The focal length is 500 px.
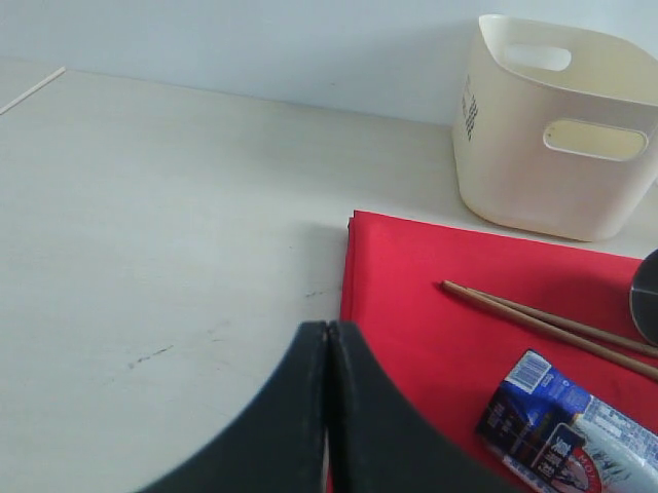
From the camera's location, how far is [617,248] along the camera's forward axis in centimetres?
48.8

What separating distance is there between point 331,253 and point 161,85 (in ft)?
1.28

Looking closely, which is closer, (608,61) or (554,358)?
(554,358)

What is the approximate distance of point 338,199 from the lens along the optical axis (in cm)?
50.2

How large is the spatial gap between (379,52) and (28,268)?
0.46m

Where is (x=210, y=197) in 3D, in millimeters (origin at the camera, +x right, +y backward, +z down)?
(-110, -477, -25)

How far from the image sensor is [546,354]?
0.35m

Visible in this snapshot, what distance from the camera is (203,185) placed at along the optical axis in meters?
0.49

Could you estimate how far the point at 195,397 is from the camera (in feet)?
1.00

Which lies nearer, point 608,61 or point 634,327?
point 634,327

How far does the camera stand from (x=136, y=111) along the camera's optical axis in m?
0.60

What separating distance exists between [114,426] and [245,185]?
10.52 inches

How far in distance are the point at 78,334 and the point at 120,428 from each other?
8.0 cm

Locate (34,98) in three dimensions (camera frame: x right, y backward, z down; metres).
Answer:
(-0.342, -0.598, -0.147)

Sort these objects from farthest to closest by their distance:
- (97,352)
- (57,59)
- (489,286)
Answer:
(57,59)
(489,286)
(97,352)

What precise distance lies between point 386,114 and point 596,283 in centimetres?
35.6

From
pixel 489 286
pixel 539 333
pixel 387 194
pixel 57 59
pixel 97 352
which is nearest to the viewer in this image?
pixel 97 352

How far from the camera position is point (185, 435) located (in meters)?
0.28

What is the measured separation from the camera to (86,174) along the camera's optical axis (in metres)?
0.48

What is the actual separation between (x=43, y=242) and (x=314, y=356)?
37.2 centimetres

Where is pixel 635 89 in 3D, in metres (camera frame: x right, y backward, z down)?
(0.333, -0.552, -0.145)

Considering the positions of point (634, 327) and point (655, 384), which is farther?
point (634, 327)

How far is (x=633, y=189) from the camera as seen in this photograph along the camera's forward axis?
44.1cm
